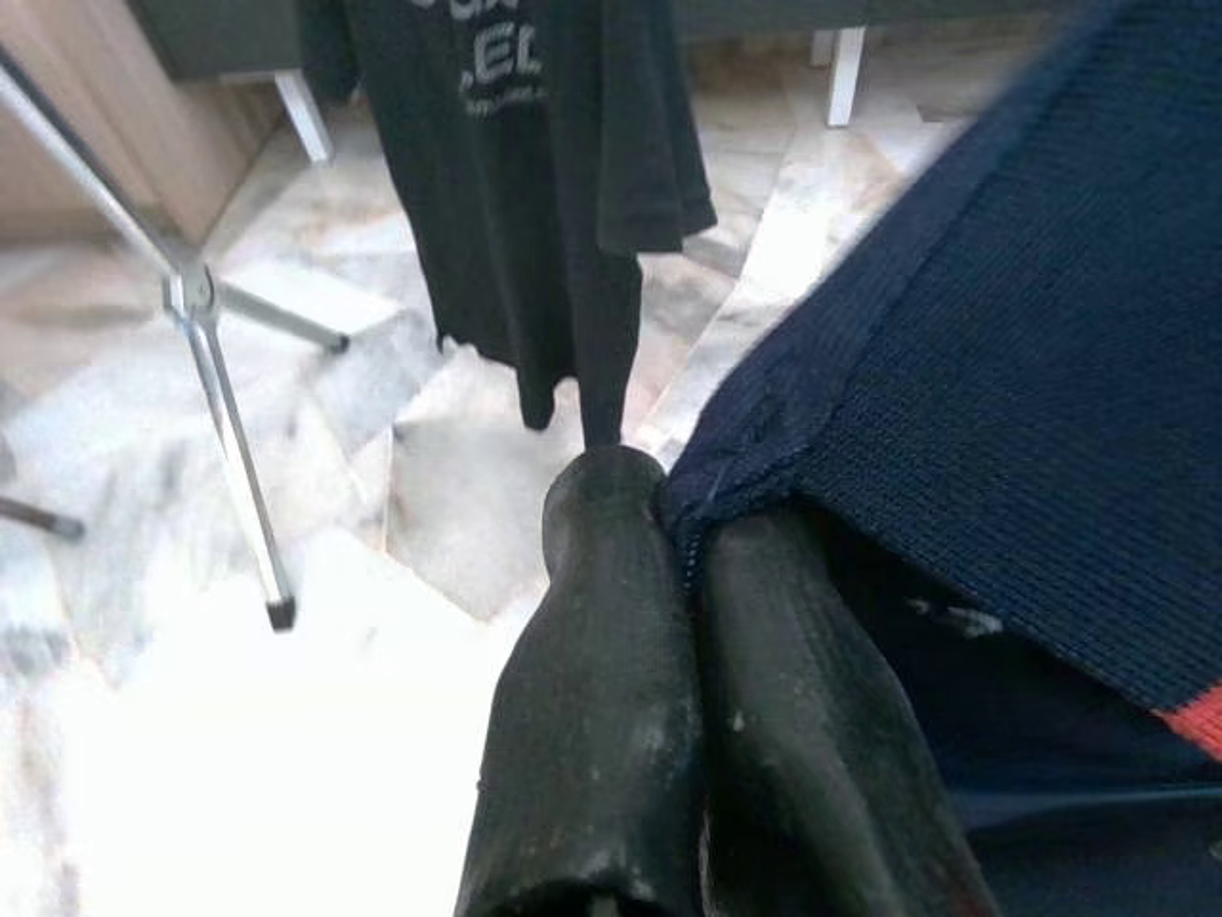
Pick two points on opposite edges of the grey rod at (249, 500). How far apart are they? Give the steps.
Actual size ≈ 30.7 cm
Endpoints: (196, 319), (280, 605)
Size in the image = √((280 - 196)² + (605 - 319)²) = 298 px
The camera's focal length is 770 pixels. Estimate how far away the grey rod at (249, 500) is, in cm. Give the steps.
Depth = focal length × actual size / size in the image = 770 × 30.7 / 298 = 79.3 cm
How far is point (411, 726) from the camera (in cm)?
75.4
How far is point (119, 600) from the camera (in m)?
0.87
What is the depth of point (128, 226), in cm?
66.8
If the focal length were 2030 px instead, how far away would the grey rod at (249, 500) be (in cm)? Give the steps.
Depth = focal length × actual size / size in the image = 2030 × 30.7 / 298 = 209.1 cm
